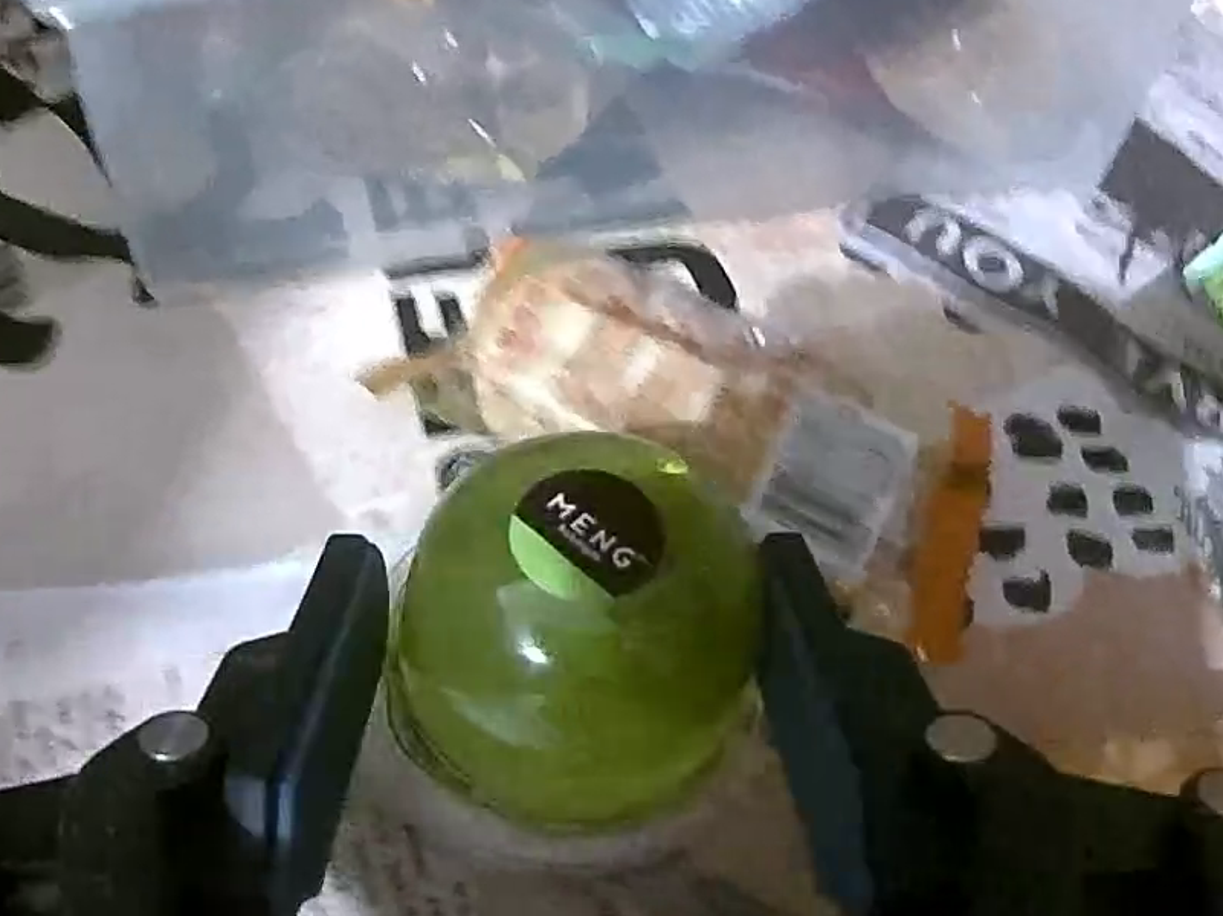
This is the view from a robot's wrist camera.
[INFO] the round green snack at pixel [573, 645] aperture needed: 0.041 m
